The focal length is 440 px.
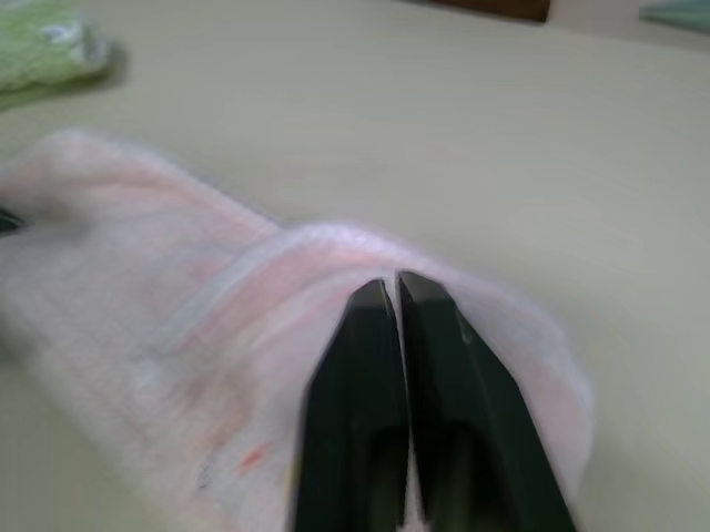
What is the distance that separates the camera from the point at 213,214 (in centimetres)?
22.9

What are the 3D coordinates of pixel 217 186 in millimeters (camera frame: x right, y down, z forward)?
(-76, -46, 253)

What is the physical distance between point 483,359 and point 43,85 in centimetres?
41.1

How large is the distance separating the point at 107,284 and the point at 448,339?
194 millimetres

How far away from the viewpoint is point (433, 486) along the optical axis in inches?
2.56

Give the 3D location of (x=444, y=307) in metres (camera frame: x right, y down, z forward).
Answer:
(0.016, 0.007, 0.075)

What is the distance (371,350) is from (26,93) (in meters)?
0.402

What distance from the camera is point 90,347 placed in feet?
0.612

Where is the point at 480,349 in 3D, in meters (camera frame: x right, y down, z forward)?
(0.020, 0.013, 0.068)

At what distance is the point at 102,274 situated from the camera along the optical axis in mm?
215

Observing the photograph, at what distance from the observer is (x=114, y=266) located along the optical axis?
8.53 inches

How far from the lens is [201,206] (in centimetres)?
23.4

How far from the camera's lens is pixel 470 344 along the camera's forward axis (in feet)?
0.224

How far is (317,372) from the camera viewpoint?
6.7 cm

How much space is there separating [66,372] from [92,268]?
0.058 m

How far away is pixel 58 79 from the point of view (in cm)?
33.8
